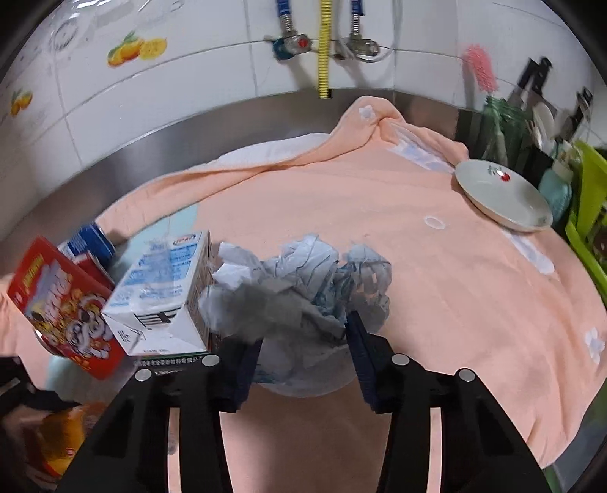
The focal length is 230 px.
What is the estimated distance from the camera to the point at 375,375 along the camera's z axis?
0.07m

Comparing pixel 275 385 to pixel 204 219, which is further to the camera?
pixel 204 219

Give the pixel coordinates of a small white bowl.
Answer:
(304, 376)

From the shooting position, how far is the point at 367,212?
10.14 inches

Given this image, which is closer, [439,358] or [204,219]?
[439,358]

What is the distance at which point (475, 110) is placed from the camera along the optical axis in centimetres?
30.1

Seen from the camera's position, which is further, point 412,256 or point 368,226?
point 368,226

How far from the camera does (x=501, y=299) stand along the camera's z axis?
0.16 m

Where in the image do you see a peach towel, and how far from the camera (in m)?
[436, 288], 0.179 m

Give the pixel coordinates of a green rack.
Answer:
[586, 204]

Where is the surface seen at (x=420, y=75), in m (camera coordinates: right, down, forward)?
(0.248, -0.383, 0.330)

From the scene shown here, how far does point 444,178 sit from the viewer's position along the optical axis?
0.30 m

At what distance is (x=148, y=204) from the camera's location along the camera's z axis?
28.9 centimetres

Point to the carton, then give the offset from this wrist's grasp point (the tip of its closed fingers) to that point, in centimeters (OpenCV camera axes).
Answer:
(167,300), offset (-7.5, -1.3, -1.8)

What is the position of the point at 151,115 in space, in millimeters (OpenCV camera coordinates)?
(-239, -225, 259)

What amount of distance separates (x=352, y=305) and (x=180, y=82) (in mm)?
390

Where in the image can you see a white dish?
(501,197)

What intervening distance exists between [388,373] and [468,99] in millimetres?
524

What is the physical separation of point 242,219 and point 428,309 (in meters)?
0.22

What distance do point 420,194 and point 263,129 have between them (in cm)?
27.1

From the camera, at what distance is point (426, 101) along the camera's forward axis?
0.35m

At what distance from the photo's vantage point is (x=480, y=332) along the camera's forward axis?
0.14m
